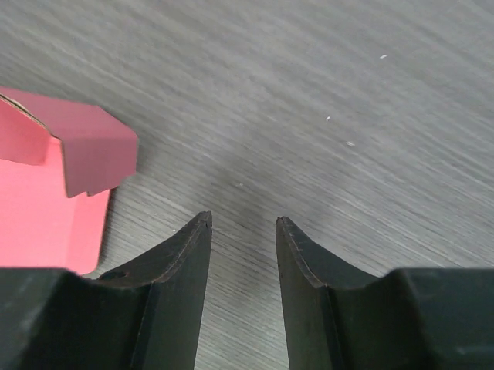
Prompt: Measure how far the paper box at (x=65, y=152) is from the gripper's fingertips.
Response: 0.082 meters.

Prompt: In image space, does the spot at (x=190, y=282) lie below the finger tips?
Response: Yes.

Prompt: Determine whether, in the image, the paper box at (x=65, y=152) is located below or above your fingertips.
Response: Above.

